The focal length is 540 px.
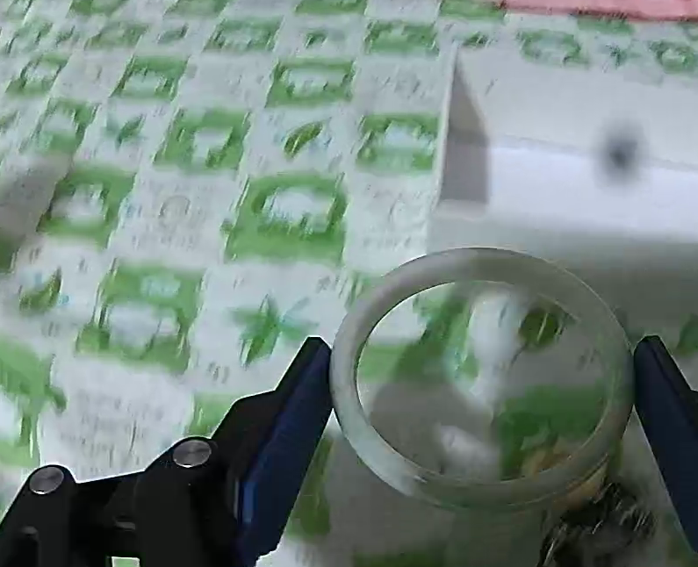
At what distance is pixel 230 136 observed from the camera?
243 millimetres

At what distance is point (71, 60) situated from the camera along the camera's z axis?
29.5cm

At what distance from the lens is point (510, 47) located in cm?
29.1

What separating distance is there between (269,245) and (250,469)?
12.7 cm

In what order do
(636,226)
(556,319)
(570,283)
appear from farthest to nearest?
1. (636,226)
2. (556,319)
3. (570,283)

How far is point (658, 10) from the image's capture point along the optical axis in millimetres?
324

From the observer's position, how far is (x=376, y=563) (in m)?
0.137

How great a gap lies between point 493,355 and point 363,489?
63 mm

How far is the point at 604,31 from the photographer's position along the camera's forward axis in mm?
307

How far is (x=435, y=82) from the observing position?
26.8 centimetres

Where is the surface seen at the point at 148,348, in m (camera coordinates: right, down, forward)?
(-0.070, 0.023, 0.177)

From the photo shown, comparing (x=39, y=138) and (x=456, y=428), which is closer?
(x=456, y=428)

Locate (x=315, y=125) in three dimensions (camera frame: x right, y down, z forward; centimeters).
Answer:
(-1.7, -7.2, 24.6)

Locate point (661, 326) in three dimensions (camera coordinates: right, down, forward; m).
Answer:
(0.113, 0.019, 0.175)

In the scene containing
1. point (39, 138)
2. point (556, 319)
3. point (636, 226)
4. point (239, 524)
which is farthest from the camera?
point (39, 138)

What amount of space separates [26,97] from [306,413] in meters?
0.284

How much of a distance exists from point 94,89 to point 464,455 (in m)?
0.268

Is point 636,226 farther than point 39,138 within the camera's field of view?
No

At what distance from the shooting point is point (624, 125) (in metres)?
0.213

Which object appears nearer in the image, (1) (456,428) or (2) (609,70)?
(1) (456,428)

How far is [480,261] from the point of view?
5.42 inches

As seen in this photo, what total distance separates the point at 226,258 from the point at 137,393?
0.062 metres

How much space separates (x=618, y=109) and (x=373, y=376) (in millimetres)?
157
